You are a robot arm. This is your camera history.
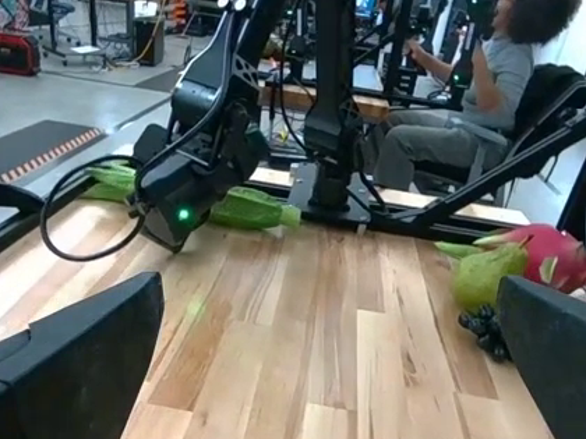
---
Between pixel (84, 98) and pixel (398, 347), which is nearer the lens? Pixel (398, 347)
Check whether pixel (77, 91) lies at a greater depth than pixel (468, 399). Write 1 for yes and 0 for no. 1
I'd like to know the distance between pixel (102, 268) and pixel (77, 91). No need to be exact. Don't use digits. Four hundred thirty-six centimetres
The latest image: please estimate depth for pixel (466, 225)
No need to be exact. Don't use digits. Seventy centimetres
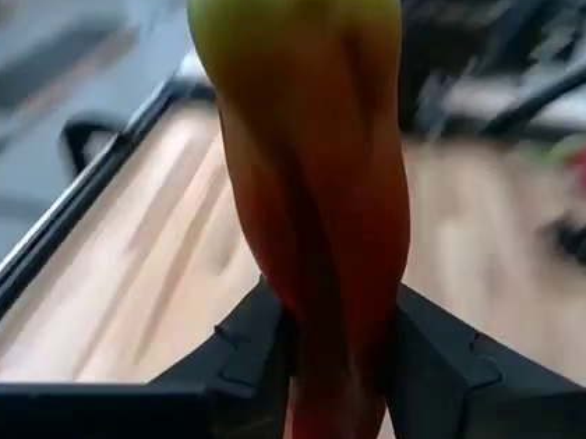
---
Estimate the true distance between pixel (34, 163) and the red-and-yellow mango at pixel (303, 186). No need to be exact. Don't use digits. Two hundred twenty-seven centimetres
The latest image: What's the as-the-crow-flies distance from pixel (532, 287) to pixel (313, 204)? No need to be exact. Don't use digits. Forty-seven centimetres
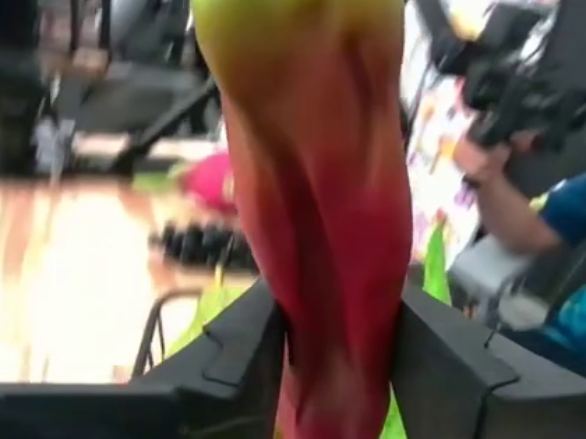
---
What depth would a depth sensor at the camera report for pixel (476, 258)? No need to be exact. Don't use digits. Eighty-three centimetres
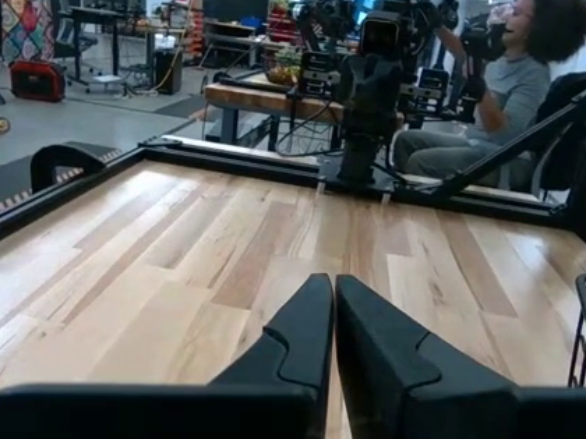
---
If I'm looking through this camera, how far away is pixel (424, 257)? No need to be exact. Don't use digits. Fifty-seven centimetres
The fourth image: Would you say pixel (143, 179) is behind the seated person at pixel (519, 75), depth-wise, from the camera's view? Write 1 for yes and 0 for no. 0
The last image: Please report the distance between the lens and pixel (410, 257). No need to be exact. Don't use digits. Fifty-six centimetres
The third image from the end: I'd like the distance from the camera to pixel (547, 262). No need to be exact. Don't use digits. Fifty centimetres
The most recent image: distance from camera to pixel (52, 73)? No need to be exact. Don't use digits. Four hundred sixty centimetres
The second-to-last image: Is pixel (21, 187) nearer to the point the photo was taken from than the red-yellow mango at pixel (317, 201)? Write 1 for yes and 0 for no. 0
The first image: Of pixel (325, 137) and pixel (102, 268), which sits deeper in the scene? Pixel (325, 137)
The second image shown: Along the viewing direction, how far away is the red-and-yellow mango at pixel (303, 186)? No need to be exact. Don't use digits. Seven centimetres
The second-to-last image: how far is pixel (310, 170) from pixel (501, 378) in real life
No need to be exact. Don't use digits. Four centimetres
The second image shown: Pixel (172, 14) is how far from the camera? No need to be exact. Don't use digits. Three hundred sixty-three centimetres
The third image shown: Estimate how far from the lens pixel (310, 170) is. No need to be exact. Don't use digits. Seven centimetres
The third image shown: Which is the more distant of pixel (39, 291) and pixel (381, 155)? Pixel (39, 291)
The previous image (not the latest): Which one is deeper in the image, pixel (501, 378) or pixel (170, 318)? Pixel (170, 318)
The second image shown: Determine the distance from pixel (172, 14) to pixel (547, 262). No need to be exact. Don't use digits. Three hundred seventy-eight centimetres
